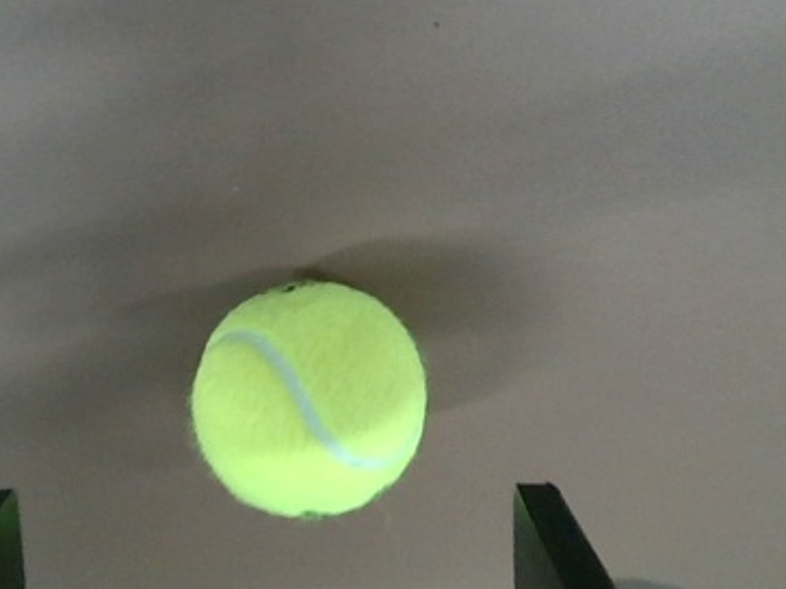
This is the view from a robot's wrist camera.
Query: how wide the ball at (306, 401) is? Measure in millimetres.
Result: 66mm
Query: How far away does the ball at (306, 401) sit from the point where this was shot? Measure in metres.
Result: 0.221m
